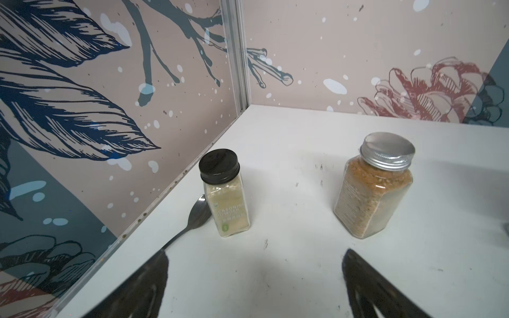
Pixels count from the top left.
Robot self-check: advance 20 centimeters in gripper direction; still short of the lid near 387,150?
No
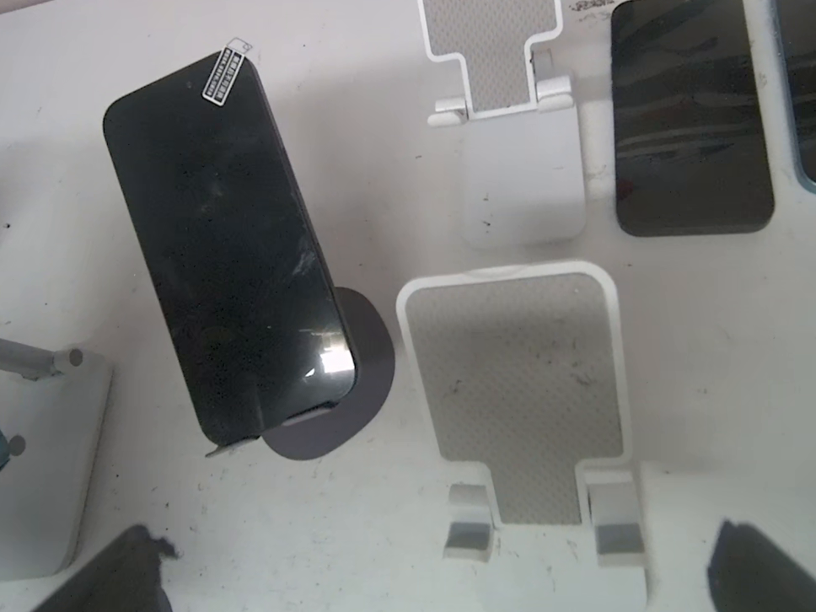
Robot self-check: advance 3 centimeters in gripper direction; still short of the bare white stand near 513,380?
Yes
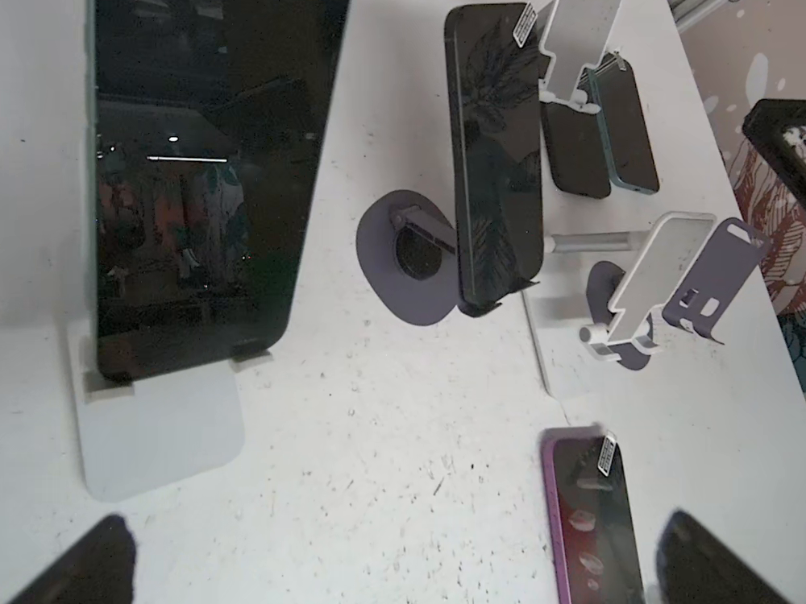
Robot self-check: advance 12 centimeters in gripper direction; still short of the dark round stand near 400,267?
Yes
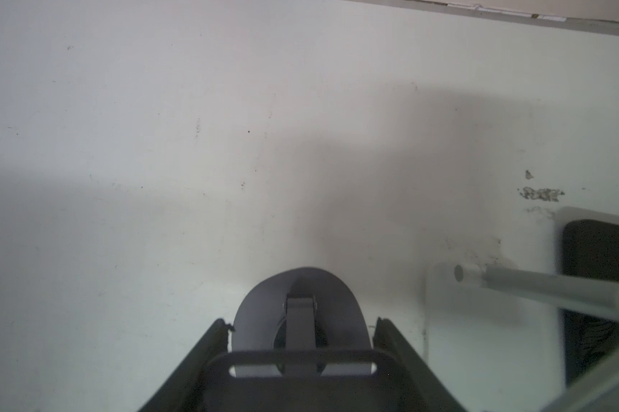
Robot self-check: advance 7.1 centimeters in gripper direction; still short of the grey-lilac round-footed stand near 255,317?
No
